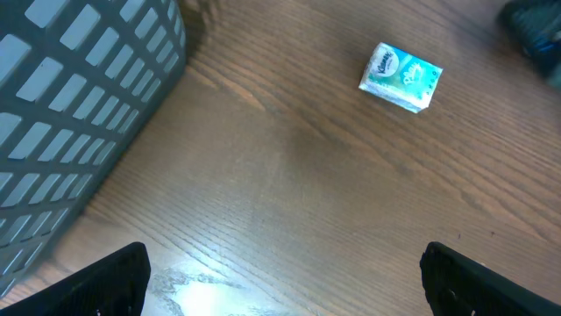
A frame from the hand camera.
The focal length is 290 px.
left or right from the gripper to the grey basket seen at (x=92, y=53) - left
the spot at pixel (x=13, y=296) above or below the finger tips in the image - below
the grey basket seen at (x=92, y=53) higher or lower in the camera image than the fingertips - higher
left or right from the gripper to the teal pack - right
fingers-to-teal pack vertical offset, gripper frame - 15 millimetres up
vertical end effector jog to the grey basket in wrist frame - 54 millimetres up
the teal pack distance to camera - 306 millimetres
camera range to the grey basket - 177 millimetres
